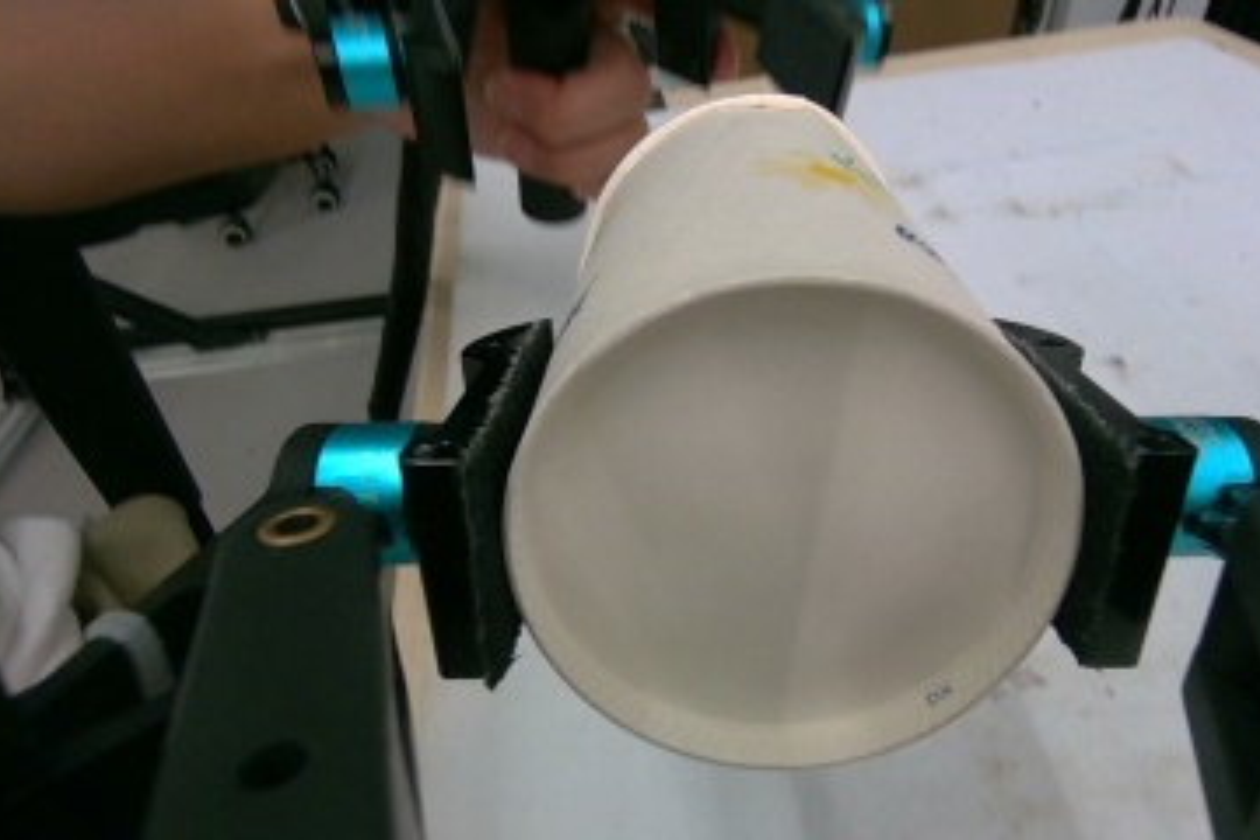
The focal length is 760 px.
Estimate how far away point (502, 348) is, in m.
0.097
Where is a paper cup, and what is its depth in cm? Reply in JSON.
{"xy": [792, 484], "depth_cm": 7.5}
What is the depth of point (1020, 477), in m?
0.077
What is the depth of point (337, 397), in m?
1.192
